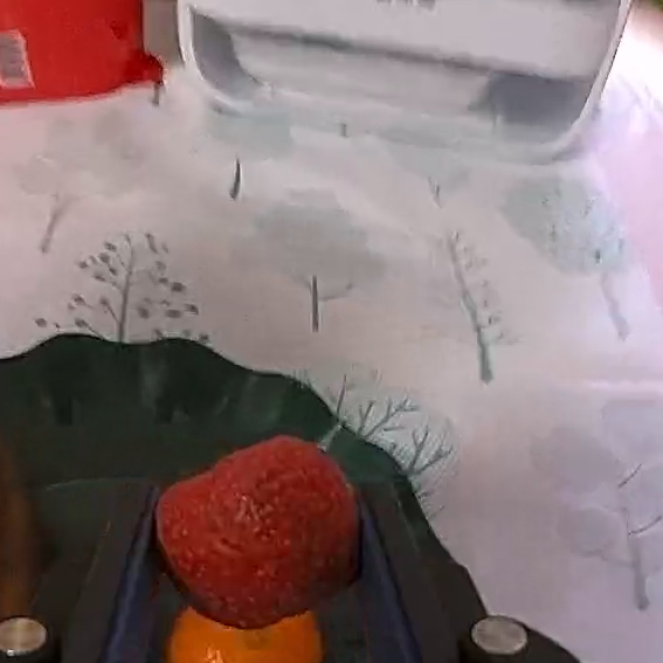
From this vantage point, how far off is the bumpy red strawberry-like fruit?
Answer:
9.9 cm
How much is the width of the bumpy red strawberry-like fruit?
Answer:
3.0 cm
